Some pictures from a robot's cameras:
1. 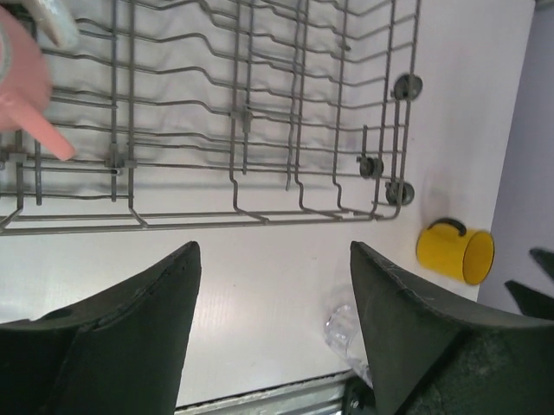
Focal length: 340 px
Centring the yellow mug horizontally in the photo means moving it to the left.
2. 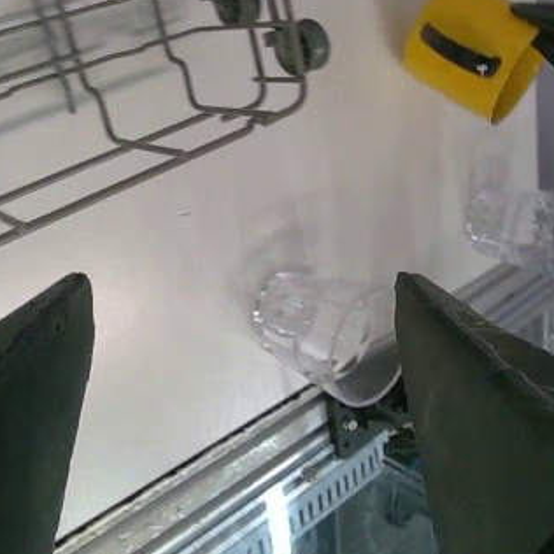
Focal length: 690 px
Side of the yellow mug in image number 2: right.
